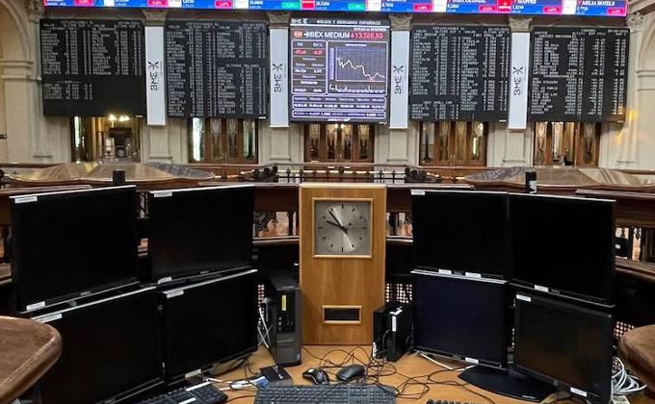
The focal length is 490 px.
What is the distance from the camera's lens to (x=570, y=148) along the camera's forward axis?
34.7ft

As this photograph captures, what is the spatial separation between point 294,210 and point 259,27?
7345 millimetres

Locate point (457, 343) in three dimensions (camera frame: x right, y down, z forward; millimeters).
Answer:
(586, 626, 2168)

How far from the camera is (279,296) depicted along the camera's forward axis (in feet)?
7.18

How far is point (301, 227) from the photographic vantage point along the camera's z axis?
2.23m

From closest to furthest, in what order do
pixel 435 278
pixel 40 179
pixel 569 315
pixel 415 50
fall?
1. pixel 569 315
2. pixel 435 278
3. pixel 40 179
4. pixel 415 50

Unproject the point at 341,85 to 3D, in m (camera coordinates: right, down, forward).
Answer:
(0.33, -2.45, 10.00)

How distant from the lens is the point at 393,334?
2234 mm

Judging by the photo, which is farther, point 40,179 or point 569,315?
point 40,179

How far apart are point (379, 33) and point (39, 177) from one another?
23.4ft

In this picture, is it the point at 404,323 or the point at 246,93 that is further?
the point at 246,93

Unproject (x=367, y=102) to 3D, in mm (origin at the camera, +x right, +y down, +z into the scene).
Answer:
(877, -2099, 10041)

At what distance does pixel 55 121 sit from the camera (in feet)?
35.3

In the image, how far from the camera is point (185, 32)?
1011 centimetres

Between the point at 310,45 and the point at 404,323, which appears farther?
the point at 310,45

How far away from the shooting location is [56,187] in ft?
13.0

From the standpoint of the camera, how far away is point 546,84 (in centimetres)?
991

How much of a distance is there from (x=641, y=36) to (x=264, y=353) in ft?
35.0

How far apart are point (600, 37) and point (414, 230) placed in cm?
995

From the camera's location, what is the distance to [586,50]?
32.1ft

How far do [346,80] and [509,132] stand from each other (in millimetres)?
3694

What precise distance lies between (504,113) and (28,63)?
9806 mm

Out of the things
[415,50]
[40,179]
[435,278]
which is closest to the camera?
[435,278]
